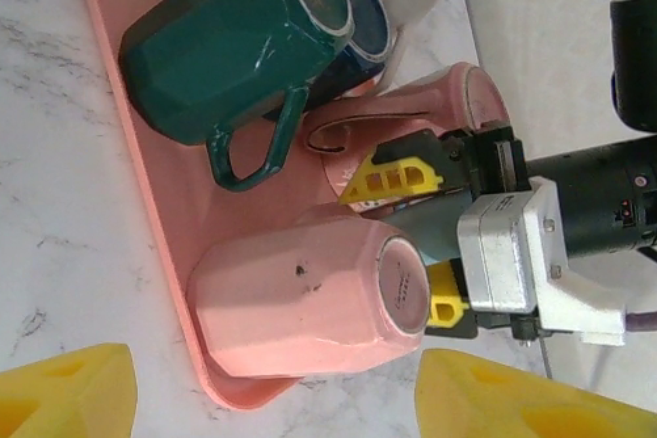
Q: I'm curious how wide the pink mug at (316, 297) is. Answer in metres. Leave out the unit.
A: 0.074
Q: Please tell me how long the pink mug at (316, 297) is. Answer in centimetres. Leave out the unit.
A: 12.5
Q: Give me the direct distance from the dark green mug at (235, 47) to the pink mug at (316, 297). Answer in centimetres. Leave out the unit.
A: 12.1
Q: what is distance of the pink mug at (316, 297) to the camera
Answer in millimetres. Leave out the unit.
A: 228
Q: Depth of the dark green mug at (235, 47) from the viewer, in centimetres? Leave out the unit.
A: 24.0
